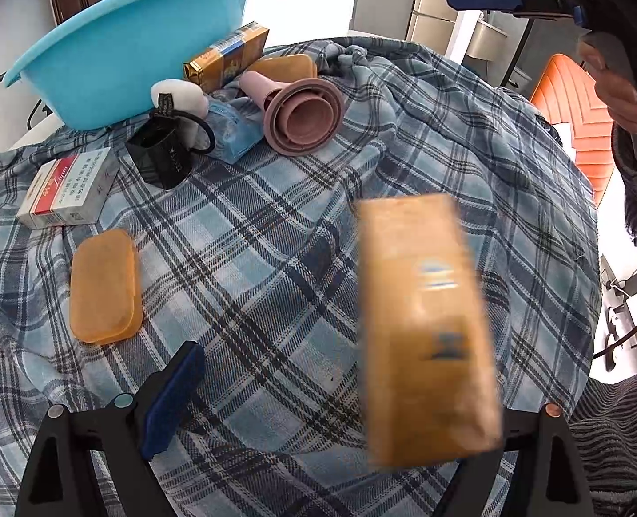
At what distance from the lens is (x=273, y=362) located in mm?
113

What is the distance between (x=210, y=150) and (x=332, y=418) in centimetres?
17.0

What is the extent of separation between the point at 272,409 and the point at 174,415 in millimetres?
44

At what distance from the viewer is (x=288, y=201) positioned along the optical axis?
0.525 feet

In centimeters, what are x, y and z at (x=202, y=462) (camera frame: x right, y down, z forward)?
(-4.1, 7.4, 7.2)

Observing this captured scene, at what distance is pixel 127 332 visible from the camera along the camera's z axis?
0.104m

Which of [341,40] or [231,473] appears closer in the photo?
[231,473]

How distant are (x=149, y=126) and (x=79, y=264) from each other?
0.094 m

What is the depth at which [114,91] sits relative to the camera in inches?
5.62

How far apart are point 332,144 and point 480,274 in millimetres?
137

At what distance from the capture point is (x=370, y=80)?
19.6 centimetres

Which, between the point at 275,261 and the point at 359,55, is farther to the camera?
the point at 359,55

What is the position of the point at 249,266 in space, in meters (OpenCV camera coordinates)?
(-0.035, 0.004, 0.136)

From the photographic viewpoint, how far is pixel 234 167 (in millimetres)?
168

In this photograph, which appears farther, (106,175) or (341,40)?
(341,40)

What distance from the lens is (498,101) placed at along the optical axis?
0.894 ft

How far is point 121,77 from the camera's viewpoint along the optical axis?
13.5 centimetres
